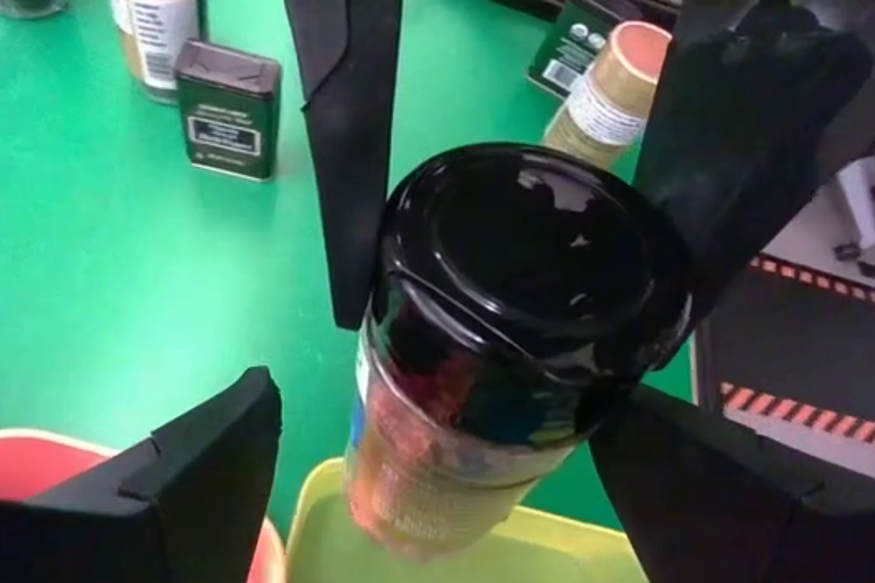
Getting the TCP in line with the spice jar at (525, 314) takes 0.8 cm right and 3.2 cm up.
